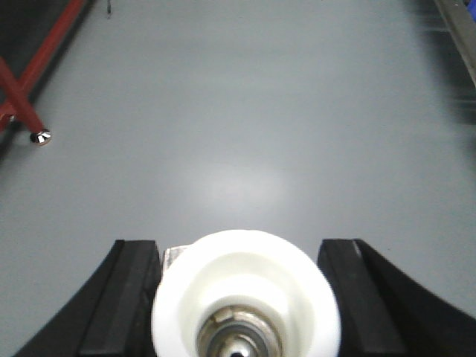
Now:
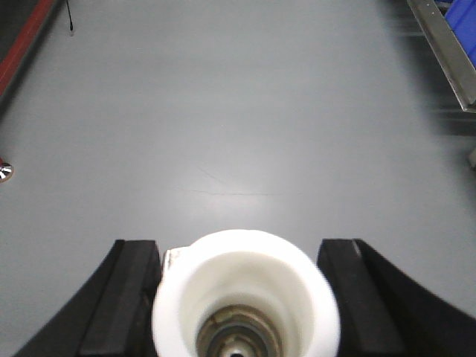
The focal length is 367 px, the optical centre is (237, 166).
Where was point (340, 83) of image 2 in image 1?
[361, 72]
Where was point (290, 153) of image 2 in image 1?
[309, 133]
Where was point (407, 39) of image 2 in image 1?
[430, 34]
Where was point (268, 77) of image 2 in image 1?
[292, 63]
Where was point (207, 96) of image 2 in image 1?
[233, 78]
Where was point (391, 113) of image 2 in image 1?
[410, 102]
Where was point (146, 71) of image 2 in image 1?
[177, 53]
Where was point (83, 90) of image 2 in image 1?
[118, 67]
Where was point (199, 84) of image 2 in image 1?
[226, 67]
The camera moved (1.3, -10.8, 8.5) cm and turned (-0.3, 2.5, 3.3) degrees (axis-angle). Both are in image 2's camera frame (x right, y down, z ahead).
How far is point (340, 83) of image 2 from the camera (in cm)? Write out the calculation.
Match in image 1: (361, 72)
Lens distortion: small
Without the rotation = (361, 72) rotated by (0.3, -2.5, -3.3) degrees = (338, 65)
Shift in y = 65 - 83 = -18 px
Pixels from centre = 65 - 166 = -101 px
Depth = (focal length × move down - pixels from centre × move ahead) / shift = (367 × (-10.8) - (-101) × 8.5) / (-18) = (-3963.6 - (-858.5)) / (-18) = -3105.1 / (-18) = 172.5 cm
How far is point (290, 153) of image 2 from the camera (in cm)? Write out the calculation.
Match in image 1: (309, 133)
Lens distortion: small
Without the rotation = (309, 133) rotated by (0.3, -2.5, -3.3) degrees = (290, 128)
Shift in y = 128 - 153 = -25 px
Pixels from centre = 128 - 166 = -38 px
Depth = (focal length × move down - pixels from centre × move ahead) / shift = (367 × (-10.8) - (-38) × 8.5) / (-25) = (-3963.6 - (-323)) / (-25) = -3640.6 / (-25) = 145.6 cm
